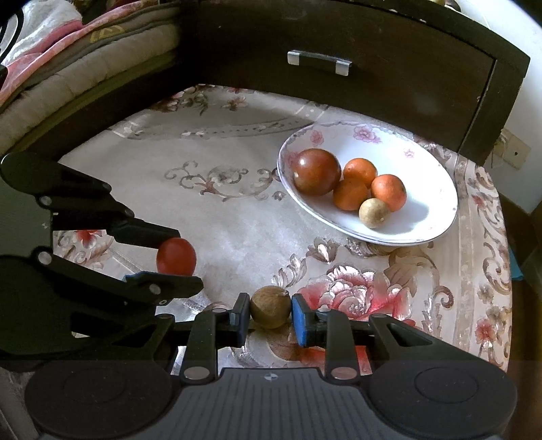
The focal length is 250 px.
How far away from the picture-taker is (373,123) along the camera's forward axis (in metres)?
0.310

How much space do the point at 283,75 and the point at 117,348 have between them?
15.73 inches

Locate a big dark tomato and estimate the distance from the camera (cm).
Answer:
(316, 171), 19.8 cm

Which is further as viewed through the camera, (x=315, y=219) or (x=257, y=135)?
(x=257, y=135)

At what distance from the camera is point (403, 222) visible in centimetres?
21.2

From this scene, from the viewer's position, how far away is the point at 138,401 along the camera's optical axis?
4.0 cm

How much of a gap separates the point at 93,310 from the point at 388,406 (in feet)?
0.359

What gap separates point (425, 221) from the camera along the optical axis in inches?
8.07

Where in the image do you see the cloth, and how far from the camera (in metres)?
(220,216), 0.230 metres

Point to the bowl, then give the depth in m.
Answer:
[437, 202], 0.211 m

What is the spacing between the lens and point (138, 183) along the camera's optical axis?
258mm

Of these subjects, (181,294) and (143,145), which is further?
(143,145)

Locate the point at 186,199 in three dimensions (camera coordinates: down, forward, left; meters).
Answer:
(-0.040, 0.243, 0.088)

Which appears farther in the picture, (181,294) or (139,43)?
(139,43)

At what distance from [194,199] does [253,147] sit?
10.6 centimetres

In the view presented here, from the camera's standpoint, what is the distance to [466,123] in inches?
9.36

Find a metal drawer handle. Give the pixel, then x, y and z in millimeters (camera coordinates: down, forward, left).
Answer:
(318, 62), at (-241, 278, -63)

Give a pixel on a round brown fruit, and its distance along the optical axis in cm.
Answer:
(270,306), 13.8 cm

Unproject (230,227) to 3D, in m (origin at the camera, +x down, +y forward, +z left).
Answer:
(-0.010, 0.223, 0.038)

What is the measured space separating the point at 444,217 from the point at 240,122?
0.287m

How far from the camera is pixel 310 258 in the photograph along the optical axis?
0.202 m

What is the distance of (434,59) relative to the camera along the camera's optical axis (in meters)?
0.205
